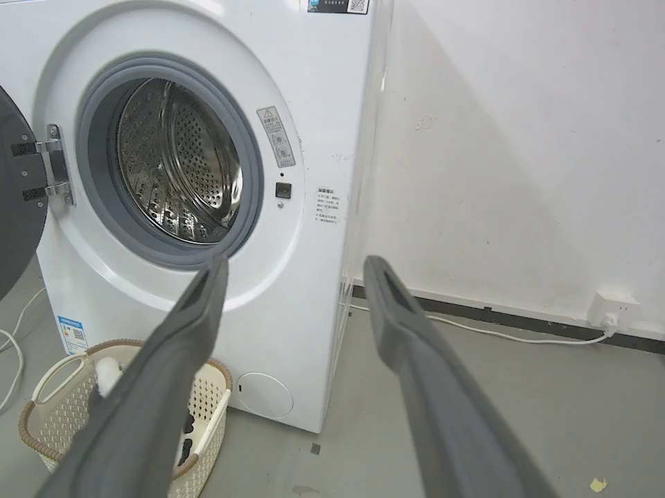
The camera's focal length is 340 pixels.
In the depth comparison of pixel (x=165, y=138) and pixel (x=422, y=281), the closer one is pixel (x=165, y=138).
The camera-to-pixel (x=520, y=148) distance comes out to 87.4cm.
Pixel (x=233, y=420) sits 65.8cm from the camera.
